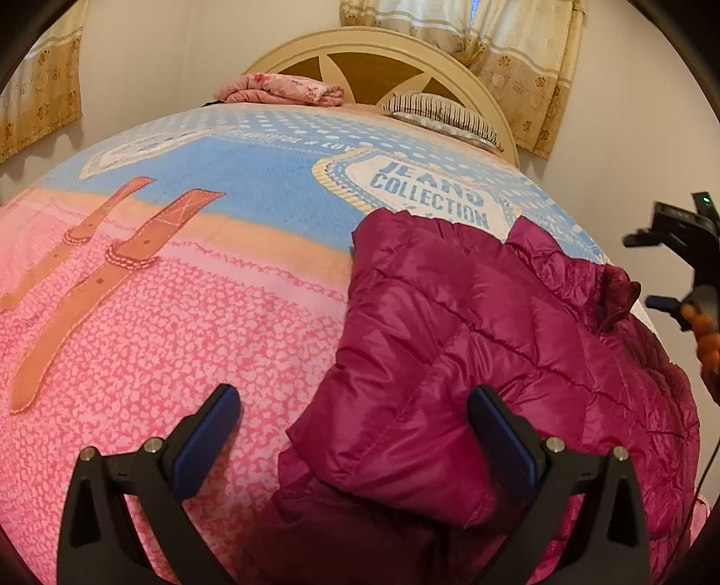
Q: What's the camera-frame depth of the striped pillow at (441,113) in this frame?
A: The striped pillow at (441,113) is at a depth of 1029 millimeters.
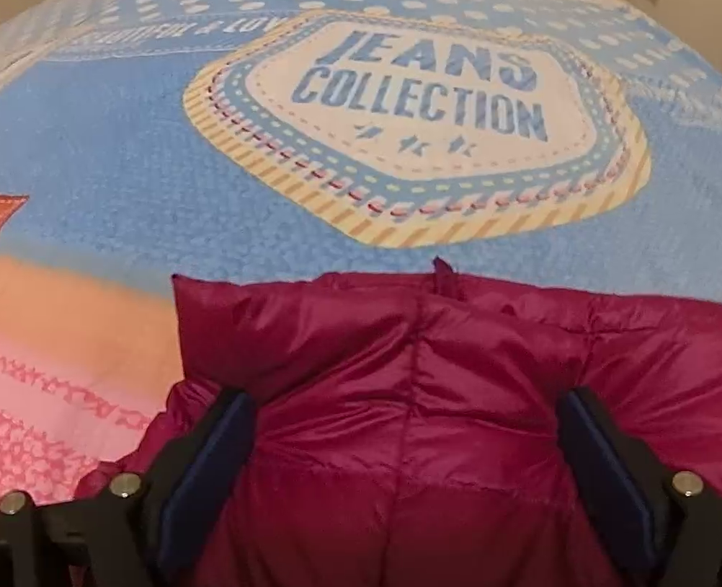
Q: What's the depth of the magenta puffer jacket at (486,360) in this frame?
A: The magenta puffer jacket at (486,360) is at a depth of 110 millimeters.
